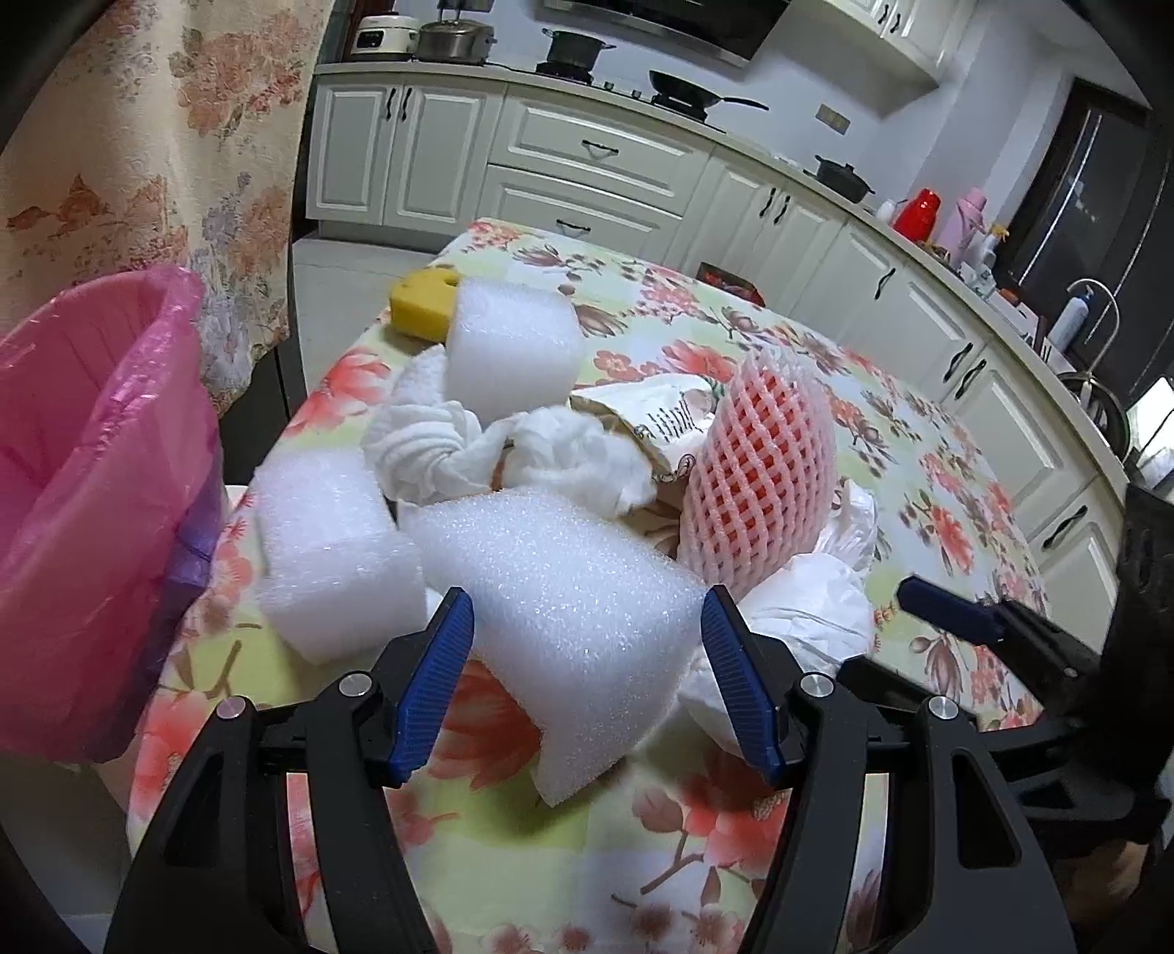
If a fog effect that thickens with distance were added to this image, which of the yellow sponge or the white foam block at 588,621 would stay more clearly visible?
the white foam block
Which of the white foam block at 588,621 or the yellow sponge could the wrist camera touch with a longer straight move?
the yellow sponge
